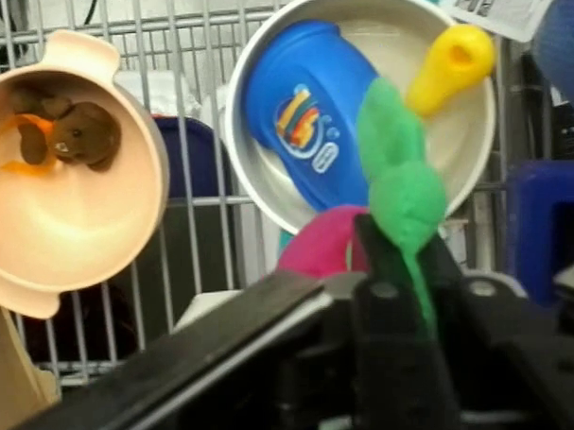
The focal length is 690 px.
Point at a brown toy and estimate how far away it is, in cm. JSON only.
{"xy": [71, 130], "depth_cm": 36.8}
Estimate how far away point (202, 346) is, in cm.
10.7
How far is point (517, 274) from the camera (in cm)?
25.0
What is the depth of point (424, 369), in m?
0.095
